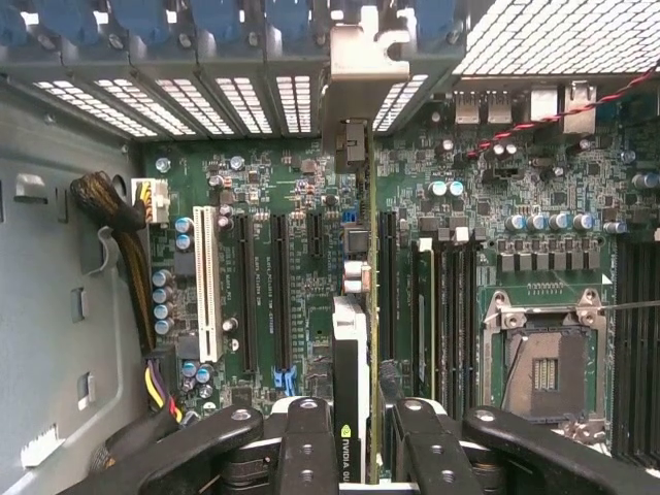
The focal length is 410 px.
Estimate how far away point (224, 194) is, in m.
0.23
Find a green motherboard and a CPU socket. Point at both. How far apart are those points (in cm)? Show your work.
Green motherboard: at (294, 258), depth ≈ 23.5 cm
CPU socket: at (540, 361), depth ≈ 24.2 cm
Gap across the image ≈ 16.0 cm
Depth gap = 24.2 - 23.5 = 0.7 cm
Distance = √(gap across the image² + depth gap²) = √(16.0² + 0.7²) = 16.0 cm
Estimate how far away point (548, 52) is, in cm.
17.1
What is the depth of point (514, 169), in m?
0.22
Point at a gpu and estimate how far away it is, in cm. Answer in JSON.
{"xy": [349, 347], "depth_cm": 12.5}
